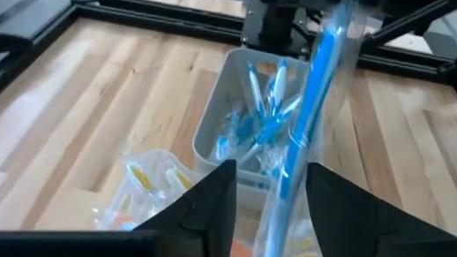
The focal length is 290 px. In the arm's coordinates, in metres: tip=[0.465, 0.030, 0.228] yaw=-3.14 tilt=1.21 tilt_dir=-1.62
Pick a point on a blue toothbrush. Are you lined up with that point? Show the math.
Blue toothbrush: at (303, 136)
Going straight down, the gripper lands at: (274, 179)
Error right in the image ≈ 0.007 m
Error up in the image ≈ 0.006 m
Image right, in the arm's axes = (cos(yaw), sin(yaw)) = (cos(-3.14), sin(-3.14)) = (-1.000, -0.002)
Image up, in the arm's axes = (-sin(yaw), cos(yaw)) = (0.002, -1.000)
Move = error right · image right + error up · image up = 0.007 · (-1.000, -0.002) + 0.006 · (0.002, -1.000) = (-0.007, -0.006) m
New position = tip + move = (0.465, 0.030) + (-0.007, -0.006) = (0.458, 0.024) m
Distance to move = √((-0.007)² + (-0.006)²) = 0.009 m
Lined up (within 0.02 m)? 0.009 < 0.02, so yes
